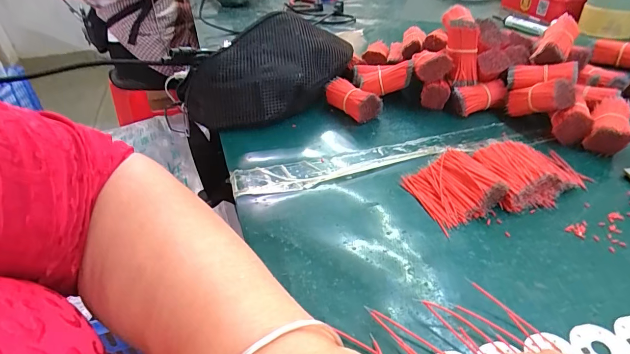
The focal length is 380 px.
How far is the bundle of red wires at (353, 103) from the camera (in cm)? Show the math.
Opposite edges: (327, 84), (377, 116)
Physical span ≈ 7.3 cm
Span in the image = √((377 - 327)² + (116 - 84)²) = 59 px
Distance = focal length × physical span / span in the image = 380 × 7.3 / 59 = 47.0 cm
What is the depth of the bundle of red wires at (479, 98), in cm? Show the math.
Opposite edges: (451, 100), (507, 89)
Physical span ≈ 6.9 cm
Span in the image = √((507 - 451)² + (100 - 89)²) = 57 px
Distance = focal length × physical span / span in the image = 380 × 6.9 / 57 = 46.0 cm
